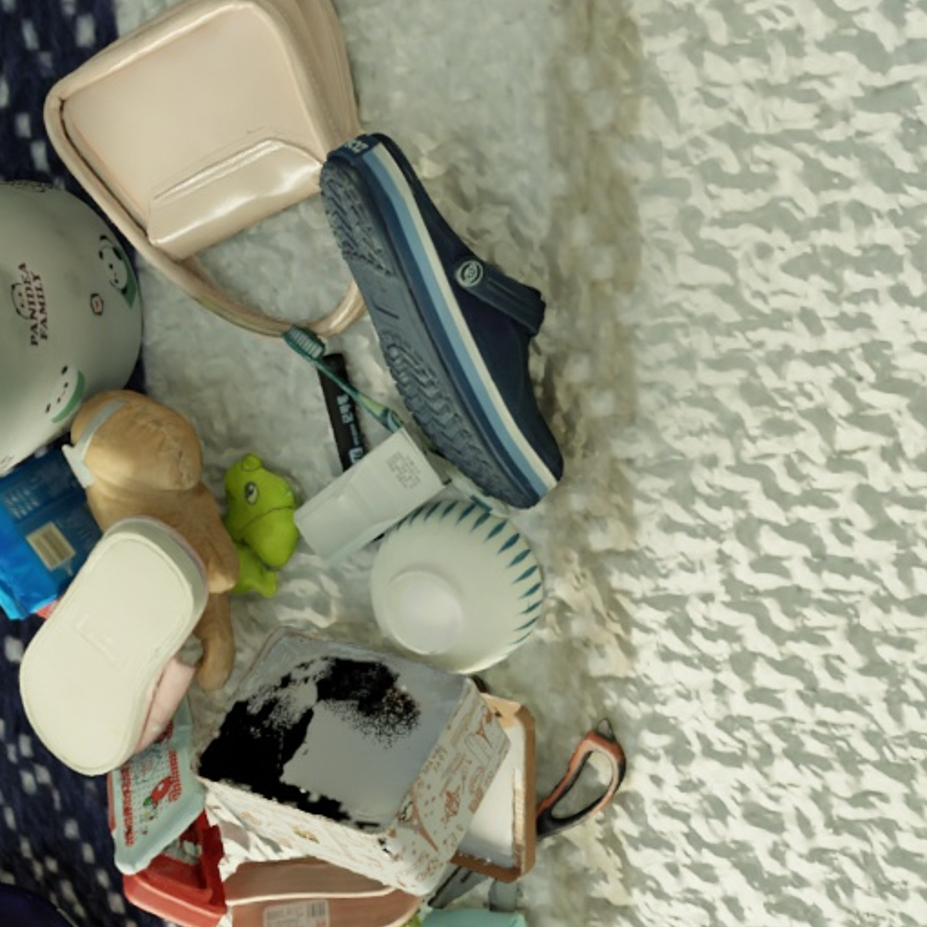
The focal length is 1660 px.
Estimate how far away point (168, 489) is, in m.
1.13
